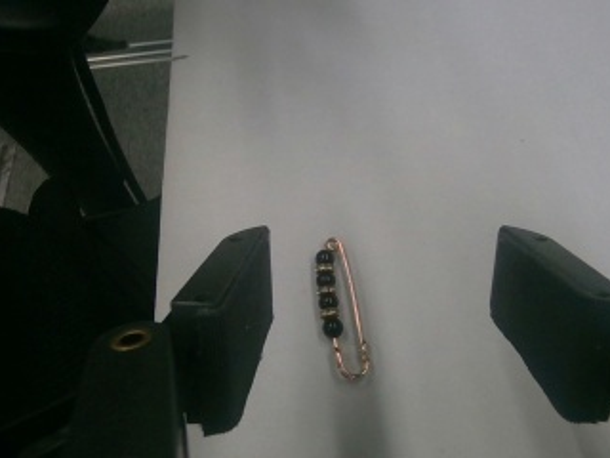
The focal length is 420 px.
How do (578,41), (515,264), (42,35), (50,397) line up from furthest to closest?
(42,35), (578,41), (50,397), (515,264)

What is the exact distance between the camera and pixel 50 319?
21.3 cm

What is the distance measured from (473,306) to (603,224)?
0.228 ft

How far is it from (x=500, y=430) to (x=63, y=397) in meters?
0.18

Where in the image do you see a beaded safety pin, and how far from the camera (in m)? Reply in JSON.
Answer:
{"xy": [342, 310], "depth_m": 0.160}

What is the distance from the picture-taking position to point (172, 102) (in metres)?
0.22

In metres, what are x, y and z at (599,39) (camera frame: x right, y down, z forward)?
(0.160, -0.103, 0.210)

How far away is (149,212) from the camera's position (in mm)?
334

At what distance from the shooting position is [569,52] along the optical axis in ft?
0.68

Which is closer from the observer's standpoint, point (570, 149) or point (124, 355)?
point (124, 355)

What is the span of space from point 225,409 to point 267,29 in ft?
0.72

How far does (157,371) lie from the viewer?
60 mm

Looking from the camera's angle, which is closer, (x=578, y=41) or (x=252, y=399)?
(x=252, y=399)

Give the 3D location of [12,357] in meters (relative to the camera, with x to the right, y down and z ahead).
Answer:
(-0.131, 0.058, 0.197)

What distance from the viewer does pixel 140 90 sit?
1.18 meters

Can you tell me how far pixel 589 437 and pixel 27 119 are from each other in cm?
44.1

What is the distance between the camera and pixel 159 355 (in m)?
0.06

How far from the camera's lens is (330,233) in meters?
0.18
